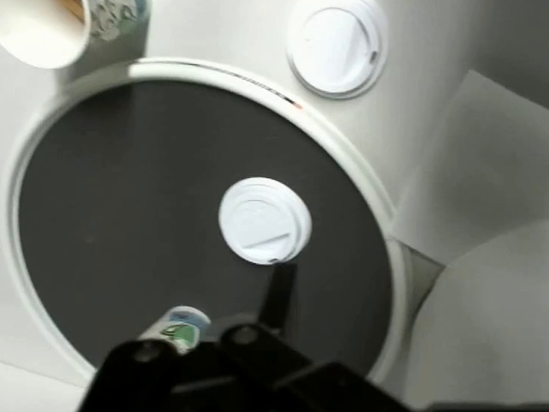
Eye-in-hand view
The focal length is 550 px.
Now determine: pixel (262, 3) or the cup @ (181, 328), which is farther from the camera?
cup @ (181, 328)

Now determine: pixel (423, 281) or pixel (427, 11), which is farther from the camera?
pixel (423, 281)

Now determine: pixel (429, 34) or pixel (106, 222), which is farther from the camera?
pixel (106, 222)

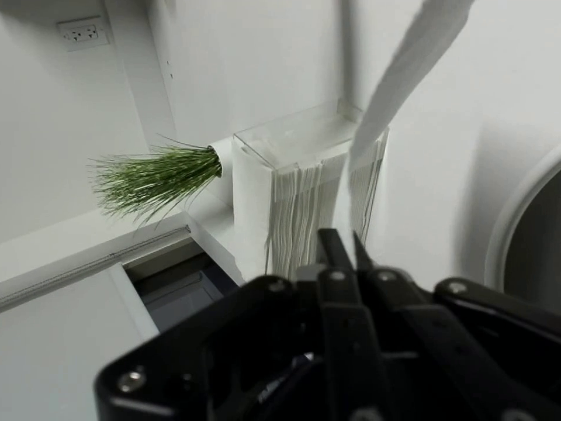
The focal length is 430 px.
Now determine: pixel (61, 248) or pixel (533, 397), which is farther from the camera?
pixel (61, 248)

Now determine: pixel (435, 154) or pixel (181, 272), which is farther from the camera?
pixel (181, 272)

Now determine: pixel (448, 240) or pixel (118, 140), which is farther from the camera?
pixel (118, 140)

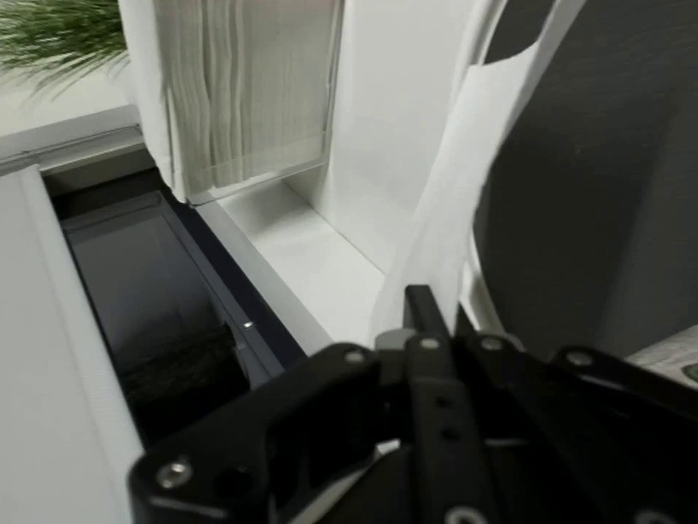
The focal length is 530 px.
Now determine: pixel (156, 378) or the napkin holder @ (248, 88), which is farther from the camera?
pixel (156, 378)

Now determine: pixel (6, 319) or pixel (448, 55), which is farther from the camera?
pixel (6, 319)

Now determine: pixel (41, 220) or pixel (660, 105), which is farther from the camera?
pixel (41, 220)

